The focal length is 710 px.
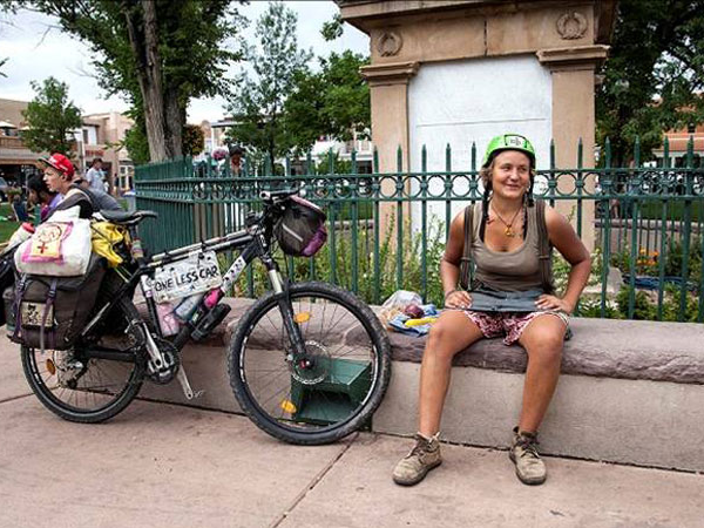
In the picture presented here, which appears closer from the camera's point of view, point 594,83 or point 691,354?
point 691,354

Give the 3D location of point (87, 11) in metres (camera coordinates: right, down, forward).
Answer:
(-7.51, -7.18, 20.07)

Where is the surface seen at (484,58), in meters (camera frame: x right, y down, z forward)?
(1.15, -1.80, 6.27)

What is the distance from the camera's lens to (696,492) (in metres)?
3.03

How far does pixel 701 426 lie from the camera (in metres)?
3.20

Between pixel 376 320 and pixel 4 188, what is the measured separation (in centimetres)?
3497

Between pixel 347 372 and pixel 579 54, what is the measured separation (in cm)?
372

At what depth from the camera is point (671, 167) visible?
13.1ft

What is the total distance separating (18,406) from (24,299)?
100 cm

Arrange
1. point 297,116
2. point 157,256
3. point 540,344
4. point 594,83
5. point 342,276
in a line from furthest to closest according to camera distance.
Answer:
point 297,116 > point 594,83 > point 342,276 > point 157,256 > point 540,344

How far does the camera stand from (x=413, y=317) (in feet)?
12.7

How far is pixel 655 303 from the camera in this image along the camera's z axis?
5.78m

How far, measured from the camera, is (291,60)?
3009 centimetres

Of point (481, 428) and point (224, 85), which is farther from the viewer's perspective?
point (224, 85)

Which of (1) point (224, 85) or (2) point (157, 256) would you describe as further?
(1) point (224, 85)

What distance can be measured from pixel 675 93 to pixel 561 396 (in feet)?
69.9

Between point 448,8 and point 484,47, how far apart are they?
452 millimetres

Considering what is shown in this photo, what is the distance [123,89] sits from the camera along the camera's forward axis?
70.3 ft

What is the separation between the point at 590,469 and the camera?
3.26 m

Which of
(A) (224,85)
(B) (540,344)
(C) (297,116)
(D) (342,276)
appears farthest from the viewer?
(C) (297,116)

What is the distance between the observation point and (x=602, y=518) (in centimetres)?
280

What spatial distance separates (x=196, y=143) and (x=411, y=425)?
2837 cm

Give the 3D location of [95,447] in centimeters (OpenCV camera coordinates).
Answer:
(-131, 94, 362)
